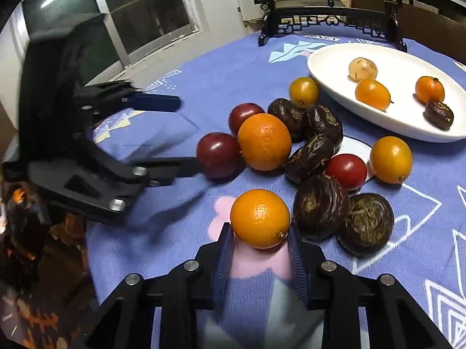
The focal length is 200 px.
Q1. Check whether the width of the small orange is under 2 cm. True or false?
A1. false

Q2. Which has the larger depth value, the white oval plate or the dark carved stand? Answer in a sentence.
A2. My answer is the dark carved stand.

